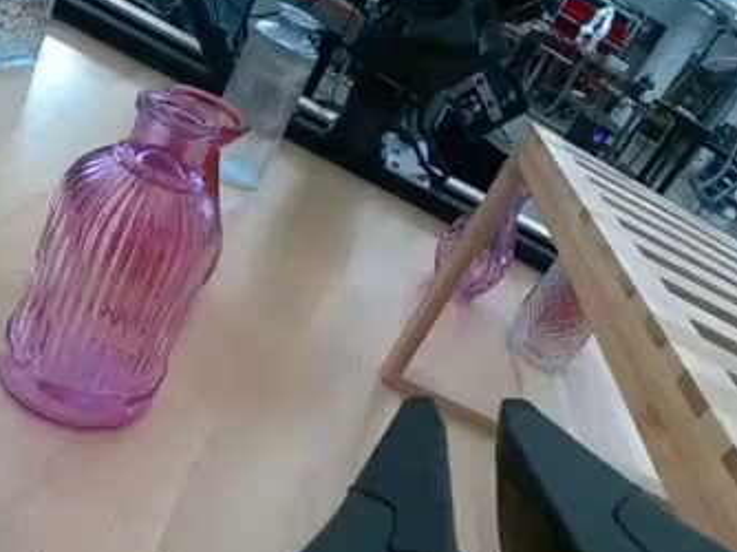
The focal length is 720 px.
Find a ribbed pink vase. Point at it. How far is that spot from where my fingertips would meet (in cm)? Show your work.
Where the fingertips would meet: pixel (467, 447), depth ≈ 10.9 cm
Ribbed pink vase: pixel (131, 237), depth ≈ 25.6 cm
Ahead = object depth - fingertip depth = 25.6 - 10.9 = 14.7 cm
Right of the fingertips ≈ -10.6 cm
Down from the fingertips ≈ -5.0 cm
Total distance = √(ahead² + right² + down²) = √(14.7² + (-10.6)² + (-5.0)²) = 18.8 cm
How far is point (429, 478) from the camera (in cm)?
8.0
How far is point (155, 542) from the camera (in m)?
0.252
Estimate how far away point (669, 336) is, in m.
0.169
